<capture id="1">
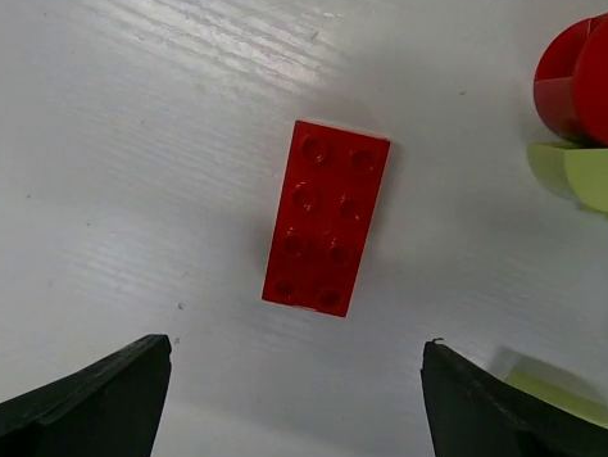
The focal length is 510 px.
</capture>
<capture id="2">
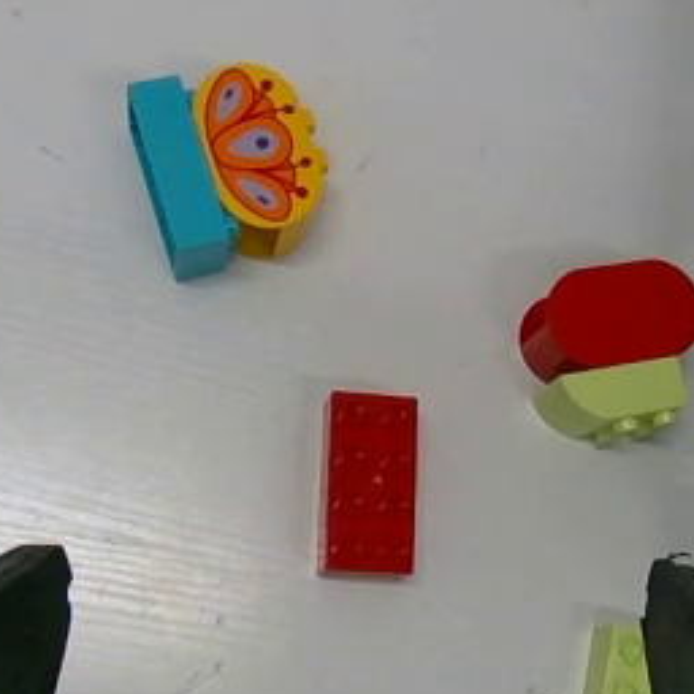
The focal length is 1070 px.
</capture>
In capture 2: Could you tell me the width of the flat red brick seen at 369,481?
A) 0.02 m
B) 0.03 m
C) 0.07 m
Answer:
B
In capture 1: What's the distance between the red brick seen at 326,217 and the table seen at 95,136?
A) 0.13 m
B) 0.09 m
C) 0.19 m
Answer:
B
